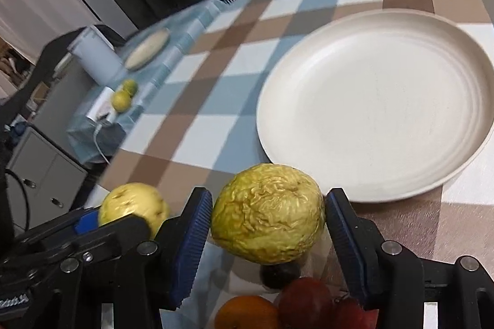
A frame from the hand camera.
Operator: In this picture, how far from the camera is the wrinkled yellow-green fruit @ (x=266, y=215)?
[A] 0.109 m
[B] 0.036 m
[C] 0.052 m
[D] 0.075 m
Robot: [A]
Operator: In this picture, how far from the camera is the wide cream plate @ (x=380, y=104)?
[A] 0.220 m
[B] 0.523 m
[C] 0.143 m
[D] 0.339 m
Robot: [A]
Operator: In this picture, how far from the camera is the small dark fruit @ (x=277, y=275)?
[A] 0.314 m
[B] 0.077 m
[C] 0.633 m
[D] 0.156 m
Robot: [D]
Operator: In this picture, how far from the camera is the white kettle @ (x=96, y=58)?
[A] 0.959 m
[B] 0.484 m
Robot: [A]
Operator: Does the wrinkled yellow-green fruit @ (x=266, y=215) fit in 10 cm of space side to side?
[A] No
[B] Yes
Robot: [B]
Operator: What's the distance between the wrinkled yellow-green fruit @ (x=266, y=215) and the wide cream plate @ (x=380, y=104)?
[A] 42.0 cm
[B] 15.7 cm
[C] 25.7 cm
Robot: [B]
